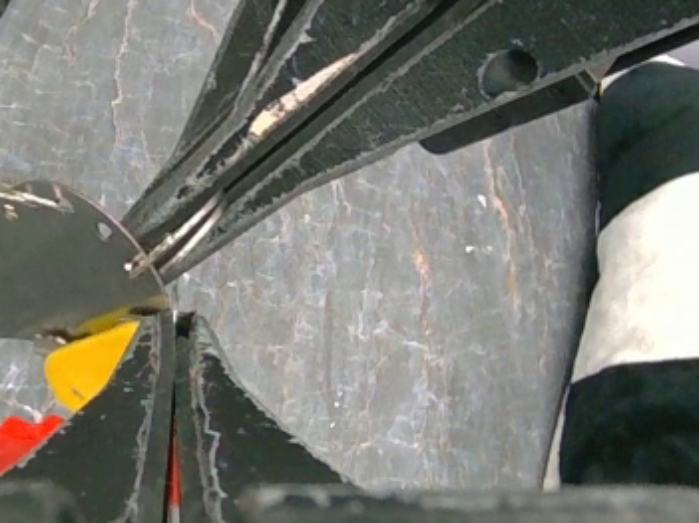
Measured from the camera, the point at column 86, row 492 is 7.3 centimetres away.
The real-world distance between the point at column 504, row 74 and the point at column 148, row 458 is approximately 9.3 centimetres.
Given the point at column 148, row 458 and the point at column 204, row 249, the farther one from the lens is the point at column 204, row 249.
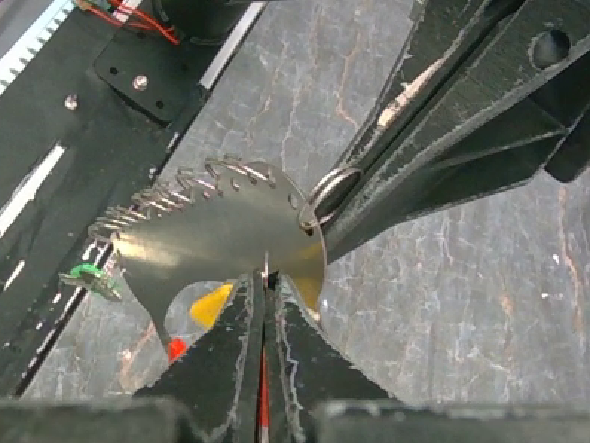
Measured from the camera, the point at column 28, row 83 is 42.7 centimetres away.
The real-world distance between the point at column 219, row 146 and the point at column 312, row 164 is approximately 8.5 centimetres.
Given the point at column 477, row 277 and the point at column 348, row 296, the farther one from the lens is the point at column 477, row 277.
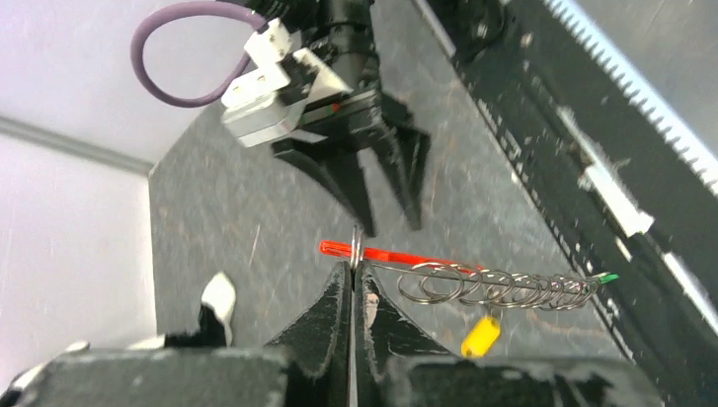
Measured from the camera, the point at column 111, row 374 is 3.2 centimetres away.
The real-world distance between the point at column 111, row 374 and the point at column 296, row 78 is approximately 22.3 centimetres.
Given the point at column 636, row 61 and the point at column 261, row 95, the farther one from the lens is the point at column 636, row 61.
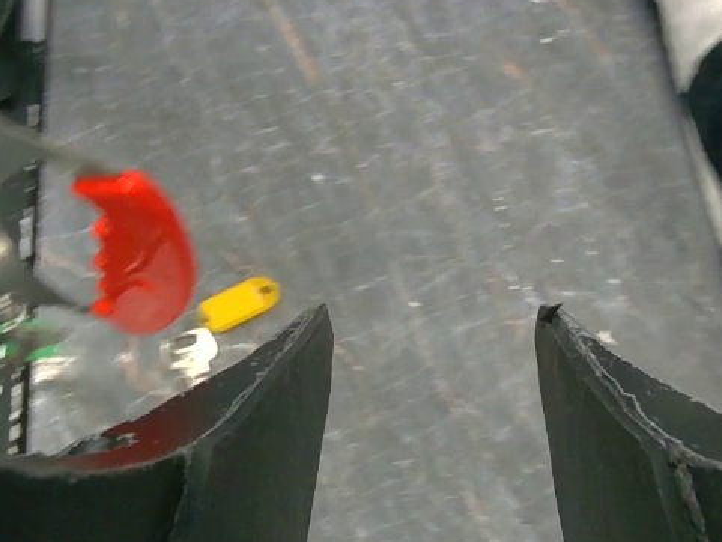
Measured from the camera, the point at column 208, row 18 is 46.5 centimetres away.
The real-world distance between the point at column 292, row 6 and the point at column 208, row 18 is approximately 6.4 centimetres.
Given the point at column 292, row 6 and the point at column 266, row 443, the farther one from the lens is the point at column 292, row 6.
